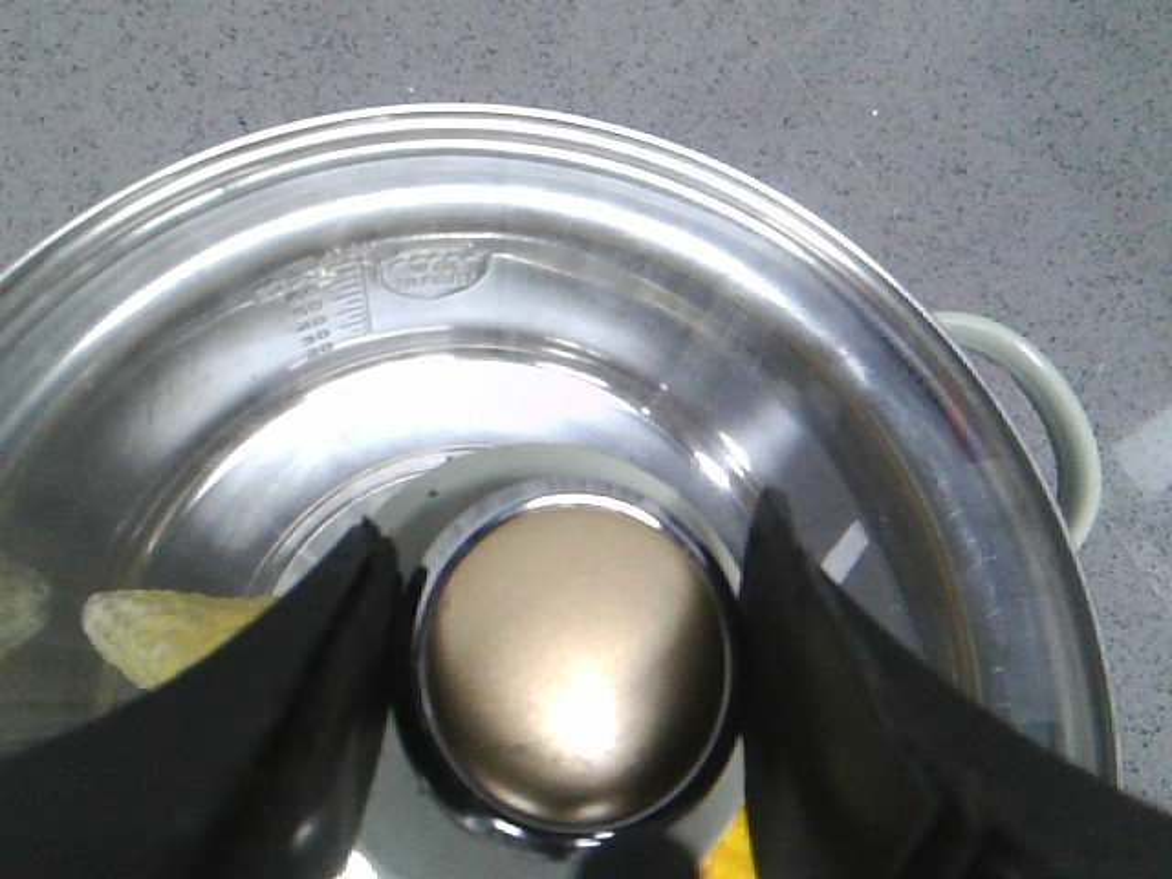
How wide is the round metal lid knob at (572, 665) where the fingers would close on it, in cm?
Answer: about 3.7cm
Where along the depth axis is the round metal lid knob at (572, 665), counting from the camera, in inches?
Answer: about 4.1in
